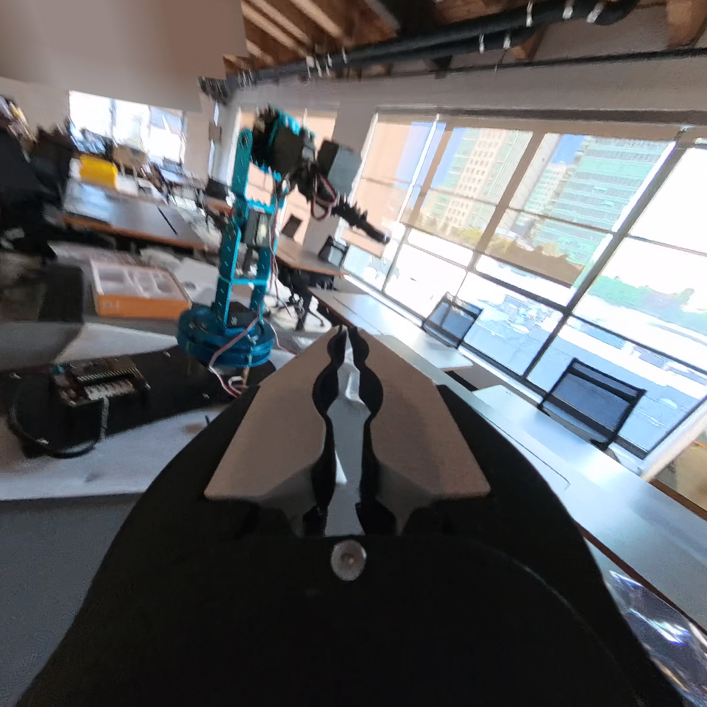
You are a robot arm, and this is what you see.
The spot at (x=300, y=256) is less than 4 meters from camera, true?
A: No
B: Yes
Answer: B
The spot at (x=599, y=351) is less than 6 meters from camera, true?
A: Yes
B: No
Answer: A
The spot at (x=526, y=270) is less than 2.4 meters from camera, true?
A: No
B: Yes
Answer: A
The spot at (x=165, y=460) is less than 0.15 meters from camera, true?
A: Yes
B: No
Answer: B
The spot at (x=617, y=325) is less than 4 meters from camera, true?
A: No
B: Yes
Answer: B
The spot at (x=324, y=167) is less than 0.2 meters from camera, true?
A: No
B: Yes
Answer: A
